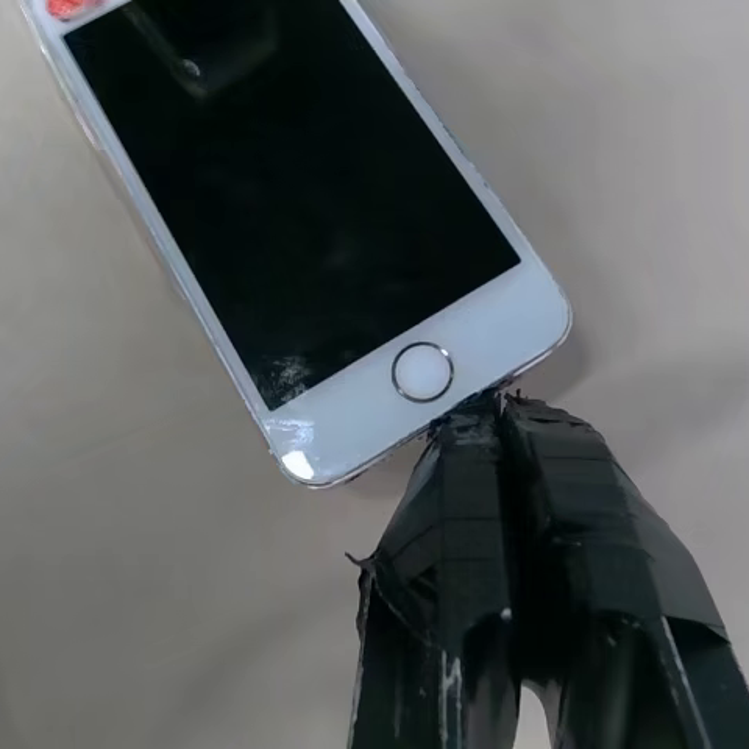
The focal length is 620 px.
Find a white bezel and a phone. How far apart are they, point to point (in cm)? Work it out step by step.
White bezel: pixel (345, 422), depth ≈ 10.0 cm
Phone: pixel (367, 289), depth ≈ 10.3 cm
Offset in the image plane ≈ 2.2 cm
Depth offset = 10.3 − 10.0 = 0.3 cm
Distance = √(offset in the image plane² + depth offset²) = √(2.2² + 0.3²) = 2.2 cm
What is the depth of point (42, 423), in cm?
12.1
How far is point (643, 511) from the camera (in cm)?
6.6
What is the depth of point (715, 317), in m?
0.124
